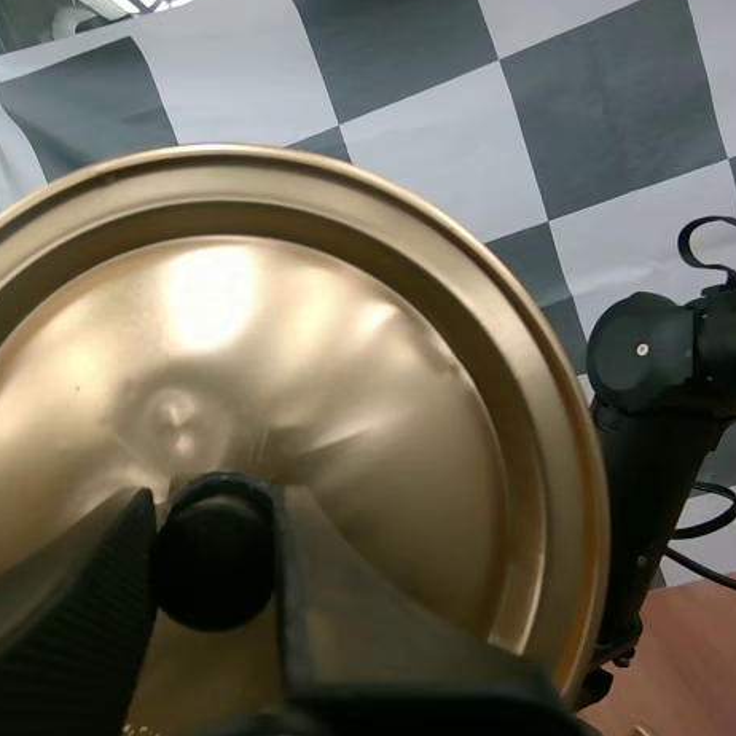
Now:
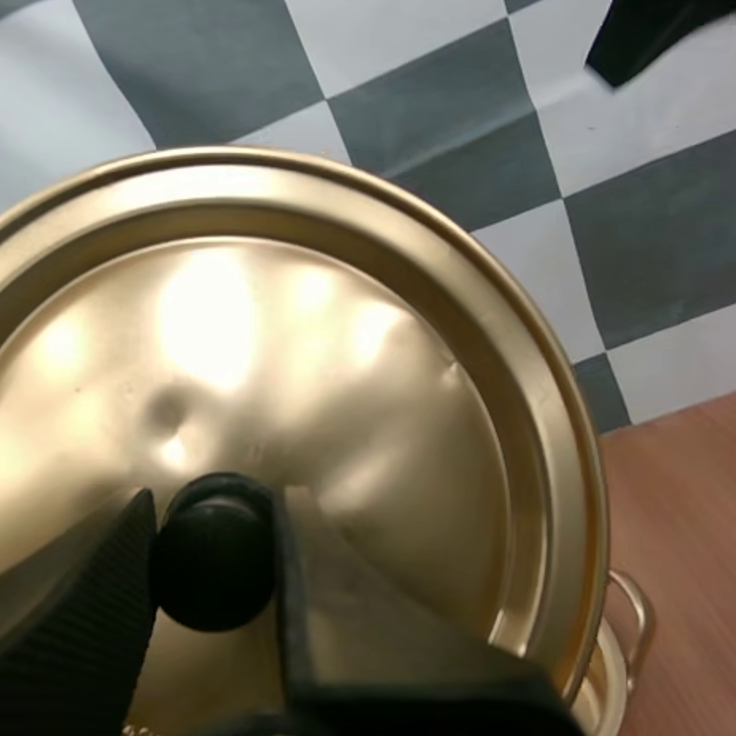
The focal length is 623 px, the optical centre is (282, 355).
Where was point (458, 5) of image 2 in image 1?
[506, 211]
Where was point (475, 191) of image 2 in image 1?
hidden
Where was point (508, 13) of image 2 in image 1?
[549, 218]
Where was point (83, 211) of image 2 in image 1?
moved
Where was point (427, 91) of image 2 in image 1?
hidden
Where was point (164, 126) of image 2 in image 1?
hidden
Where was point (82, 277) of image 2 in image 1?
moved
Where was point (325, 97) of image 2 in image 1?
hidden
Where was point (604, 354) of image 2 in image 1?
hidden
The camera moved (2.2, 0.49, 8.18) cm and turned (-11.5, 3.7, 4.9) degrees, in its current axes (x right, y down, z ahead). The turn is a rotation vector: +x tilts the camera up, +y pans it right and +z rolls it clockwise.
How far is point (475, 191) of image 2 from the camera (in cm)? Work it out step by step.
Match in image 1: hidden, so can't triangulate
Depth by eye ≈ 54.3 cm
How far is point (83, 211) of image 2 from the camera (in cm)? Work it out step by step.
Match in image 1: it moved, so can't triangulate
Depth by eye ≈ 15.0 cm
